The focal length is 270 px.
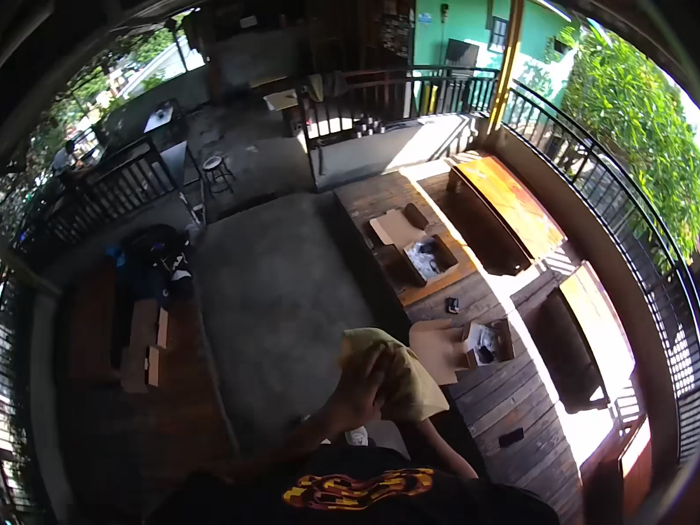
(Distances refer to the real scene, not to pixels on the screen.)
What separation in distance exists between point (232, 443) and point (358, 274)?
1.327m

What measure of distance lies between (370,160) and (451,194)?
0.682 m

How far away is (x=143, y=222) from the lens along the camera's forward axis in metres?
1.504

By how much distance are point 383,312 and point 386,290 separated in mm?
139

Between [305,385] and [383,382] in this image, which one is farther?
[305,385]

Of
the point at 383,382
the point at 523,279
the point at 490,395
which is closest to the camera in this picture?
the point at 383,382

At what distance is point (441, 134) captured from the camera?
218.7 cm

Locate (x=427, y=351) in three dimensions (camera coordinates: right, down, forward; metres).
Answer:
(0.434, 0.490, 1.399)

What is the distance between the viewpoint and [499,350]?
4.346 feet

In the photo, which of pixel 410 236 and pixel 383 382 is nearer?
pixel 383 382

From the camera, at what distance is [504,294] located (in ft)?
5.091

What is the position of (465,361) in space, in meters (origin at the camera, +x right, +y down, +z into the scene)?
(0.660, 0.545, 1.344)

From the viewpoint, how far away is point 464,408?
1.243 metres

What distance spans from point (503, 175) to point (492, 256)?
0.714 meters

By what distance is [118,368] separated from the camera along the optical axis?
3.357ft

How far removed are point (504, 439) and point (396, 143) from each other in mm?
2207

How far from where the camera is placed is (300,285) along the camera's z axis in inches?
70.21

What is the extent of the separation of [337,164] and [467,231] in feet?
3.546

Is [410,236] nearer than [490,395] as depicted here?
No

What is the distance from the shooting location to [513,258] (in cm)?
158.2

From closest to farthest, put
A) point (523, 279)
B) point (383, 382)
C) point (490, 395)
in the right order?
point (383, 382) → point (490, 395) → point (523, 279)

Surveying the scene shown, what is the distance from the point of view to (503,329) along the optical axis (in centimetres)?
137.6

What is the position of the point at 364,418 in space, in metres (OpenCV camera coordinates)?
(0.030, 0.267, 0.410)
